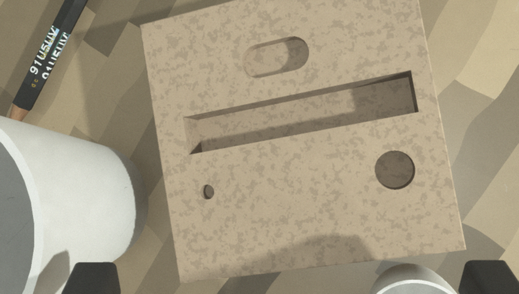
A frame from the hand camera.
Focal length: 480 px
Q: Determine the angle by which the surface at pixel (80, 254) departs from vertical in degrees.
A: about 8 degrees
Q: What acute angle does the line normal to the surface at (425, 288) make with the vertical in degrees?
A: about 0 degrees
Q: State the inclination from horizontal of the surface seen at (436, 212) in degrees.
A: about 0 degrees
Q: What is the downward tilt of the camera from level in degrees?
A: about 76 degrees
